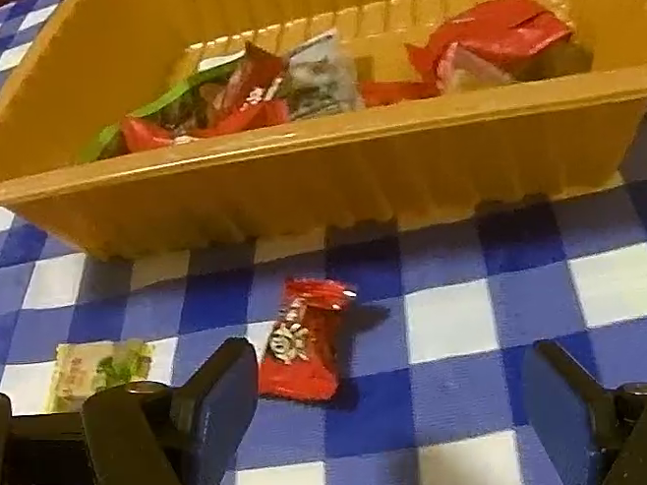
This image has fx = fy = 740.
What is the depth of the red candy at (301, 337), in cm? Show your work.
True size ~ 2.0 cm
Edge pixels: (271, 332), (335, 344)
Size in the image = sqrt((335 - 271)**2 + (344 - 332)**2) = 65 px
Depth = focal length * true size / size in the image = 740 * 2.0 / 65 = 22.8 cm
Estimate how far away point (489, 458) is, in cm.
18.8
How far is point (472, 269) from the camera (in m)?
0.239
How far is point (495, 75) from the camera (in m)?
0.283
